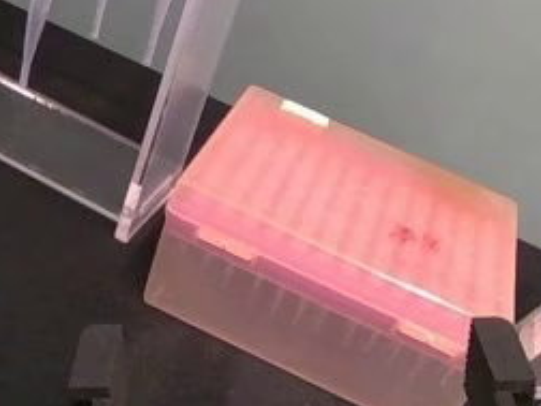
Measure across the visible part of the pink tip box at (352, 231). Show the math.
Physical span ≈ 9.0 cm
Opposite edges: (287, 368), (392, 149)
Apparent span = √((392 − 287)² + (368 − 149)²) = 243 px
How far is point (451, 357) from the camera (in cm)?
25.8
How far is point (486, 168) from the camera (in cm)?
69.3
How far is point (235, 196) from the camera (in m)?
0.273
